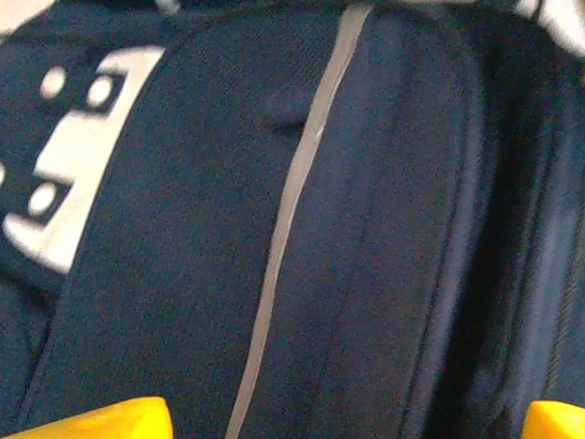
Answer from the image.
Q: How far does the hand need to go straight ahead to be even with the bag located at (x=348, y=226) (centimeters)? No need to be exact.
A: That'd be 6cm.
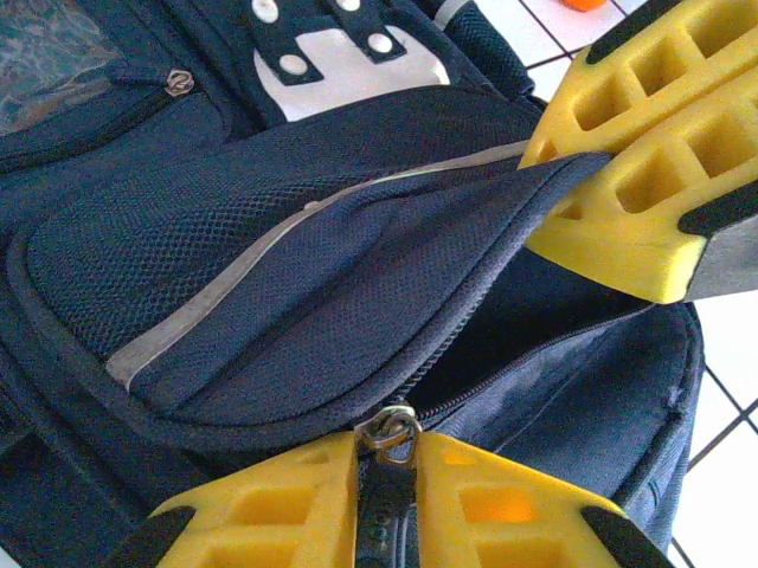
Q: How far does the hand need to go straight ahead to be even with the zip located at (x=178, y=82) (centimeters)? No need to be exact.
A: That'd be 17cm.
